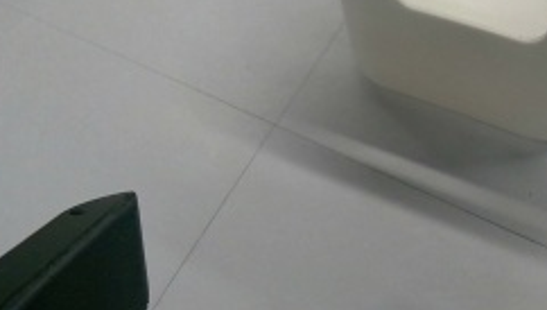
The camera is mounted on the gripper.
1. Which of the two, pixel <536, 304> or pixel <294, 195>, is further from the camera?
Pixel <294, 195>.
2. In terms of depth, which comes first from the camera: pixel <536, 62> or pixel <48, 252>?
Pixel <48, 252>.
3. From this vantage point, how far off is pixel <455, 109>?
16.6 cm.
4. I'd like the distance from the camera to pixel <353, 14>.
15.2 cm.
5. Can you estimate how far pixel <48, 252> is from pixel <353, 14>?
11.3 cm.
6. Estimate how far from the lens pixel <478, 69> is.
14.0 cm.
